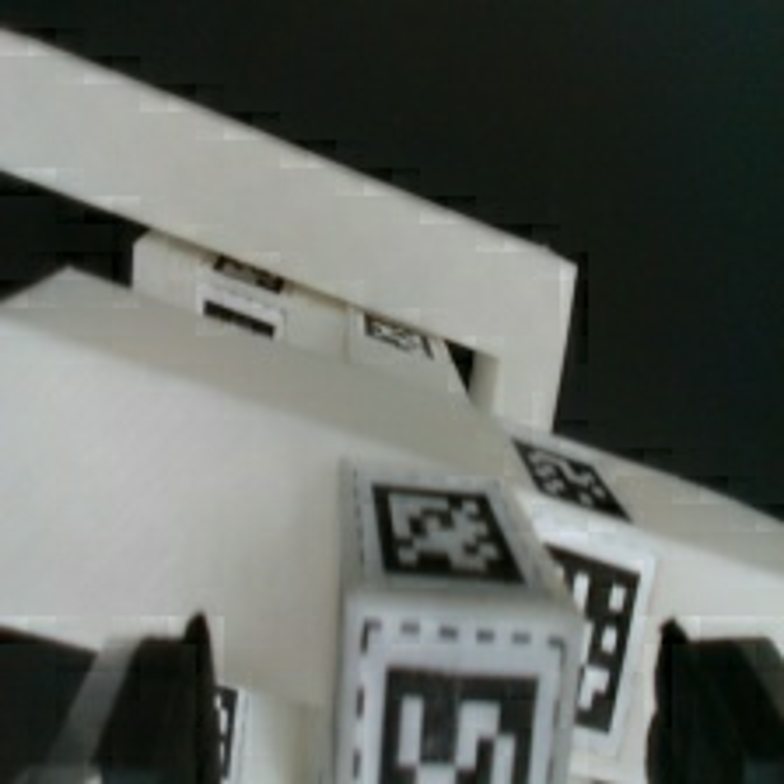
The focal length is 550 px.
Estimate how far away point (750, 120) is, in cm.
19.9
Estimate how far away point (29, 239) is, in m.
0.18
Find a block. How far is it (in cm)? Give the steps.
Location: (460, 635)
Endpoints: (339, 624), (577, 632)
Span in the image = √((577 - 339)² + (632 - 624)²) = 238 px
Physical span ≈ 3.0 cm
Distance from the camera = focal length · physical span / span in the image = 550 · 3.0 / 238 = 6.9 cm
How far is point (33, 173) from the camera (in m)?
0.16
